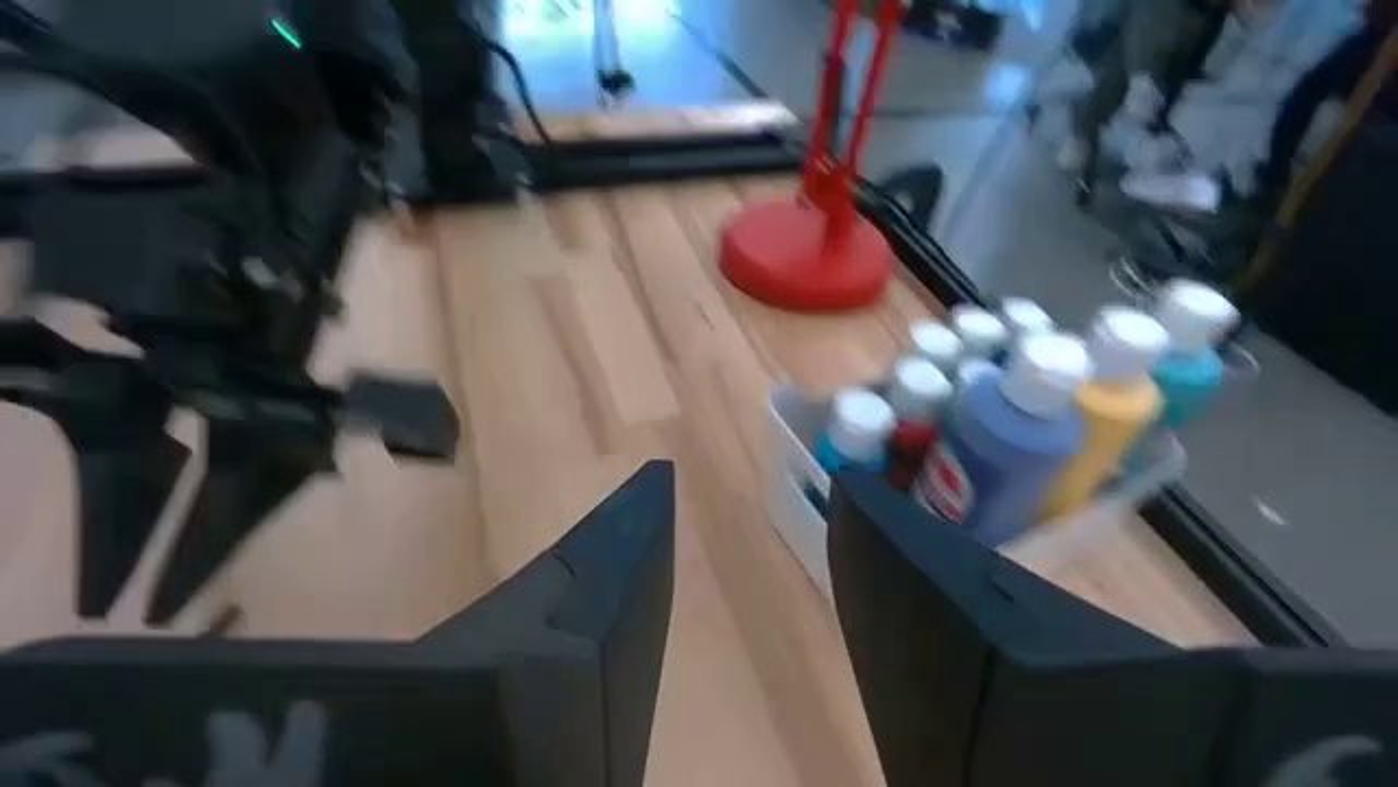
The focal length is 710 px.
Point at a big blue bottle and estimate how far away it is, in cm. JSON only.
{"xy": [1012, 425], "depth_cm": 28.3}
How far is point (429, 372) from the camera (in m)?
0.475
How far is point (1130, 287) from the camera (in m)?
2.278
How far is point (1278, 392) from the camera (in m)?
1.990
